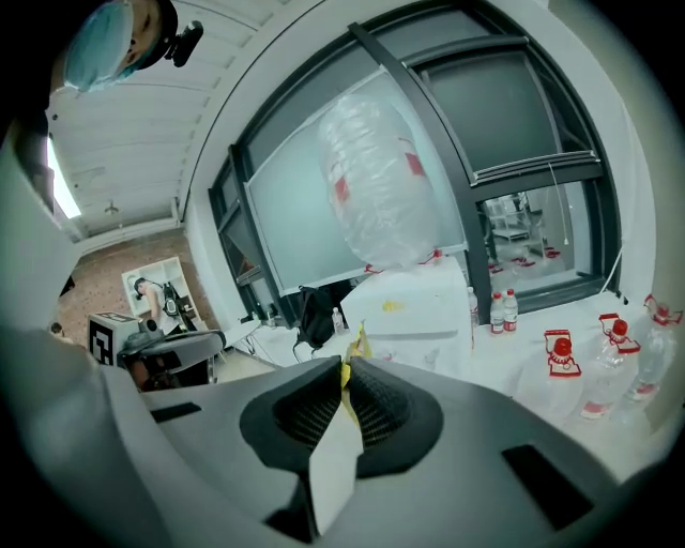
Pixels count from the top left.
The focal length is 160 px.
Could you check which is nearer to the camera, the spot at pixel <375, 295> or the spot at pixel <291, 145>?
the spot at pixel <375, 295>
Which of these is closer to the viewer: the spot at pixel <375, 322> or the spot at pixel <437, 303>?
the spot at pixel <437, 303>
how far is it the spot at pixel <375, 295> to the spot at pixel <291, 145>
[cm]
152.7 centimeters
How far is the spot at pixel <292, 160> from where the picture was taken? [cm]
120.9 centimeters
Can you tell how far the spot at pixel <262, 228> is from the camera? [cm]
165.8 centimeters
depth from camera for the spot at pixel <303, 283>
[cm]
156.1 centimeters
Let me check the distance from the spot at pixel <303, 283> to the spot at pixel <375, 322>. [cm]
124.9 centimeters
